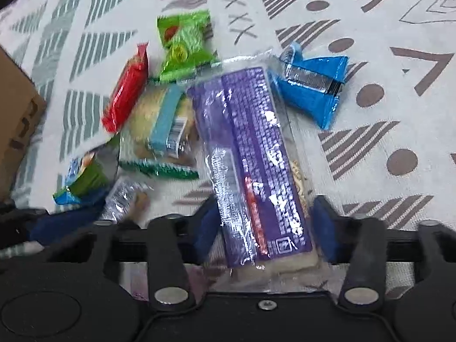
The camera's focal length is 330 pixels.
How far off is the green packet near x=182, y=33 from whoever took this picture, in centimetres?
22.7 cm, roughly.

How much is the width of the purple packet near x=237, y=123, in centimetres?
My estimate is 3.4 cm.

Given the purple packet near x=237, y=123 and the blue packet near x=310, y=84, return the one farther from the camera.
The blue packet is the more distant one.

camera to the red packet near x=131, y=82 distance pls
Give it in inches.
8.7 in or so.

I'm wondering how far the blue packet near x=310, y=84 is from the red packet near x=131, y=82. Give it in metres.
It's about 0.128 m.

